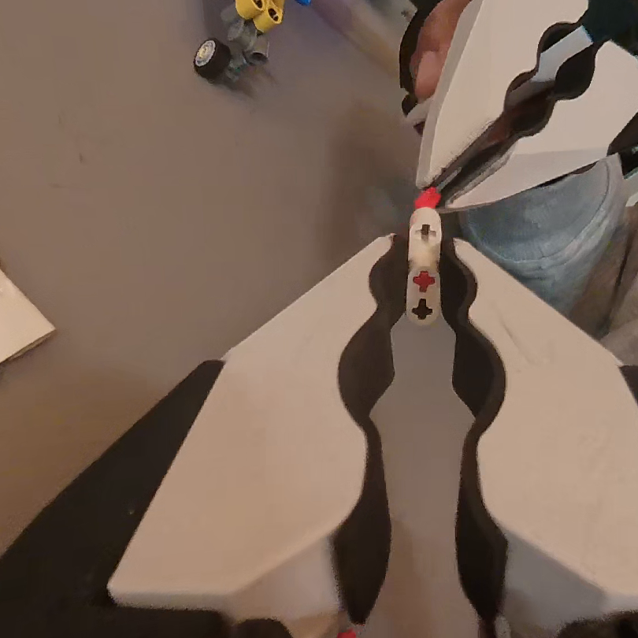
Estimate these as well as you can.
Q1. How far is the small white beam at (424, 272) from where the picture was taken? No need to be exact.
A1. The photo places the small white beam at (424, 272) at a depth of 5 inches.

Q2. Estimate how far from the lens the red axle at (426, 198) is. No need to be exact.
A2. In this image, the depth of the red axle at (426, 198) is roughly 6 inches.

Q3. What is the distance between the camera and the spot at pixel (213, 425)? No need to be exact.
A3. Judging by eye, the spot at pixel (213, 425) is 3 inches from the camera.

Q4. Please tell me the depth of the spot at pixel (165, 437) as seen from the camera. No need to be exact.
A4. From where the picture was taken, the spot at pixel (165, 437) is about 3 inches away.

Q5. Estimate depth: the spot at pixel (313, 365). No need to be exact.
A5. The z-distance from the camera to the spot at pixel (313, 365) is 4 inches.

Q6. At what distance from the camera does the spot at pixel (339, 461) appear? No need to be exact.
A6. The camera's distance to the spot at pixel (339, 461) comes out to 3 inches.

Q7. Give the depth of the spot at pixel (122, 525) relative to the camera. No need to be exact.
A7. The depth of the spot at pixel (122, 525) is 3 inches.

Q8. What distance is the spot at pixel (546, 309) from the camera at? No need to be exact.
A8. The camera sees the spot at pixel (546, 309) at a depth of 4 inches.

